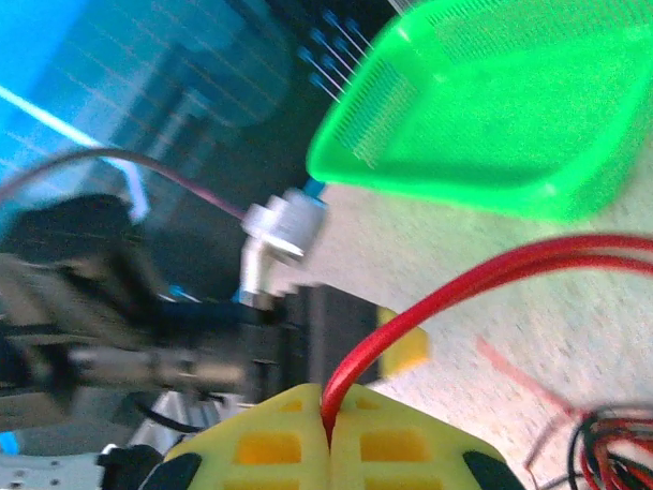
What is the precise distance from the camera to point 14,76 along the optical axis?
21.04 inches

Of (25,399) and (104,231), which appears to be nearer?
(104,231)

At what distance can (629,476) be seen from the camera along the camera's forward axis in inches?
9.27

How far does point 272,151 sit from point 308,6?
0.234 m

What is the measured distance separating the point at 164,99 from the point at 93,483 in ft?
1.627

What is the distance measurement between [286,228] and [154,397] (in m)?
0.642

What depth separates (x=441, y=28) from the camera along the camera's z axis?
20.67 inches

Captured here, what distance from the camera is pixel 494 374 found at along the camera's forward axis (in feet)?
1.074

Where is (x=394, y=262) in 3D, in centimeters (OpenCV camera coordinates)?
(7.7, 2.0, 47.8)

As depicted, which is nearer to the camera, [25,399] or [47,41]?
[25,399]

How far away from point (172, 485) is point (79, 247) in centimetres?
16.8

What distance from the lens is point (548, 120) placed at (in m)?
0.406

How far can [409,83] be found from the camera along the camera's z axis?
579 mm

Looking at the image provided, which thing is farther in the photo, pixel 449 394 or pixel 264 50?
pixel 264 50

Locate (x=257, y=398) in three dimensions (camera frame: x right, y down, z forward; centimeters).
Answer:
(-3.4, 7.5, 20.5)

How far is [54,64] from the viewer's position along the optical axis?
0.548m

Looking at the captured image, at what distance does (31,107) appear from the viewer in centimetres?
55.0
